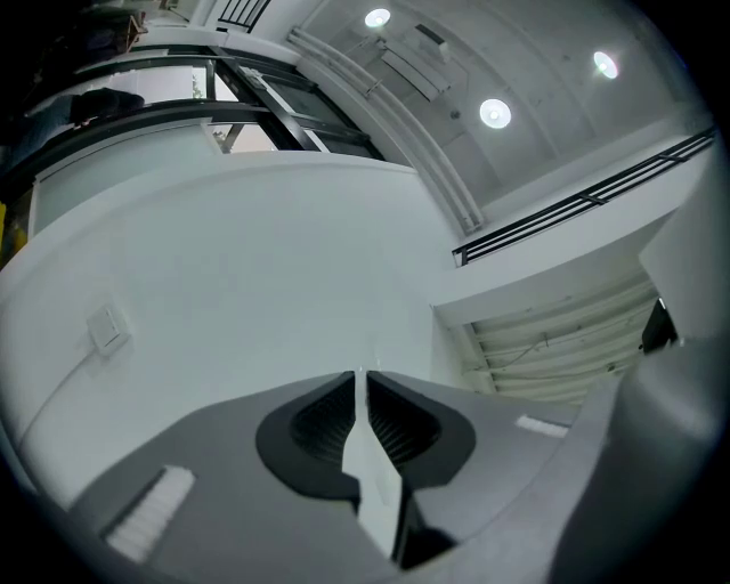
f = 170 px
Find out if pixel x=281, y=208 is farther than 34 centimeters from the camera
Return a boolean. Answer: true
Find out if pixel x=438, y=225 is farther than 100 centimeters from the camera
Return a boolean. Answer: true
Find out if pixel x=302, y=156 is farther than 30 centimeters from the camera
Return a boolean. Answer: true
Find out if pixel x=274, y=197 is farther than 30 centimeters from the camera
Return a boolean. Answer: true
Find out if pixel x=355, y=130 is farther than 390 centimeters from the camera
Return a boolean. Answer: false
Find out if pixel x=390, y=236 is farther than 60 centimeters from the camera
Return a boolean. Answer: true
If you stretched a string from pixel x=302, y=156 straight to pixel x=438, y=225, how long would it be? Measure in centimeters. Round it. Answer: 174 centimeters
